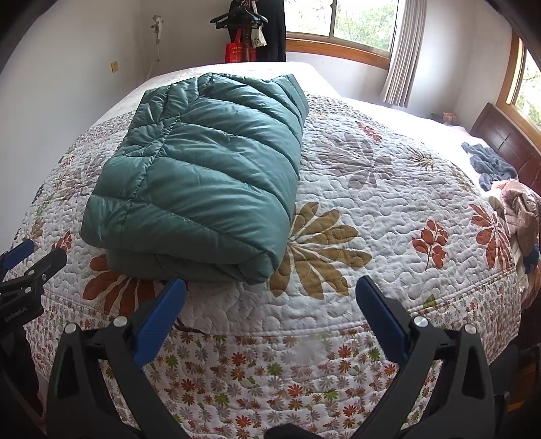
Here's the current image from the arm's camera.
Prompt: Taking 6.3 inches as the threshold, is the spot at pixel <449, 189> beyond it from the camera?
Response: Yes.

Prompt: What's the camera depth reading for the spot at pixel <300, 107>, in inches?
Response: 11.8

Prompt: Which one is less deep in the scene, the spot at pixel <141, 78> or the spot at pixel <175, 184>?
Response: spot at pixel <175, 184>

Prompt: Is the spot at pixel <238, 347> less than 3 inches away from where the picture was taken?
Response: No.

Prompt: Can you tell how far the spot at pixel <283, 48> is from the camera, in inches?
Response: 48.3

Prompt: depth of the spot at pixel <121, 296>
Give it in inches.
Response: 7.4

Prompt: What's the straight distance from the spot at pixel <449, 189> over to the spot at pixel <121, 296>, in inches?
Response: 22.1

